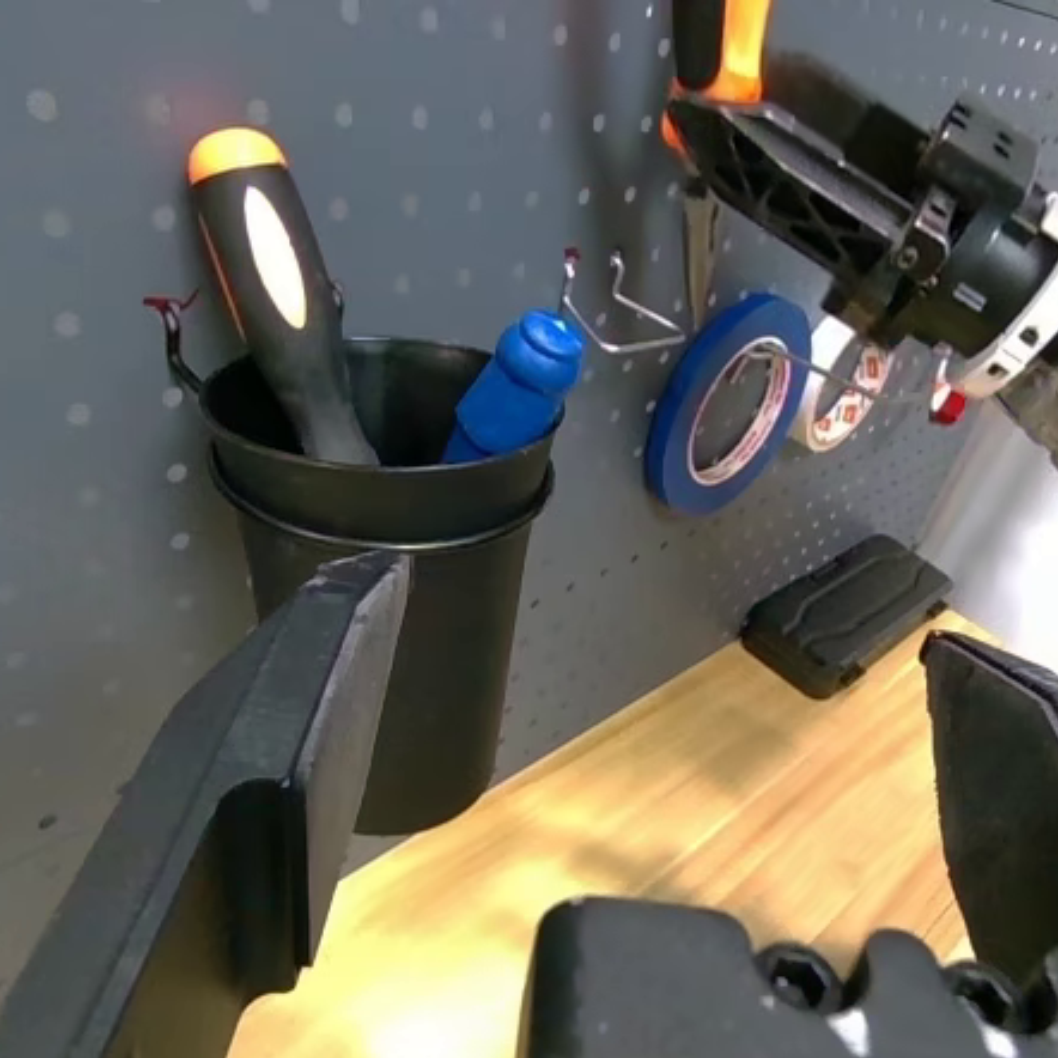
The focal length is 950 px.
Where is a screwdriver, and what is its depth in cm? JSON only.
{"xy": [262, 240], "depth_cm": 21.8}
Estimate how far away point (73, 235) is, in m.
0.220
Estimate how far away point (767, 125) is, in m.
0.302
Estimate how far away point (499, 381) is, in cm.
20.7
